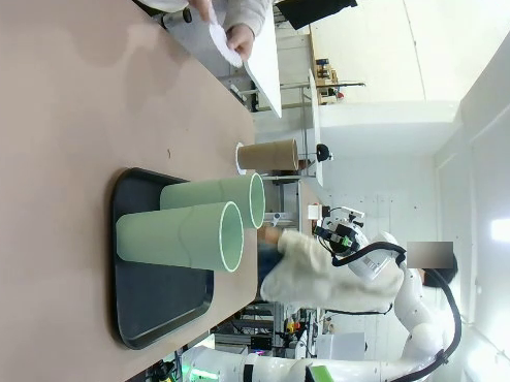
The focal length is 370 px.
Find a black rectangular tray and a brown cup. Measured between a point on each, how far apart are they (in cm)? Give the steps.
Black rectangular tray: at (159, 297), depth ~ 61.9 cm
Brown cup: at (279, 155), depth ~ 95.8 cm
Gap across the image ~ 42.0 cm
Depth gap = 95.8 - 61.9 = 33.9 cm
Straight-line distance = sqrt(gap across the image**2 + depth gap**2) = sqrt(42.0**2 + 33.9**2) = 54.0 cm
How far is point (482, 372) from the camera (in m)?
2.484
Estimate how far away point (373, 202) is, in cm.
364.0
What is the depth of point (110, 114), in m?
0.476
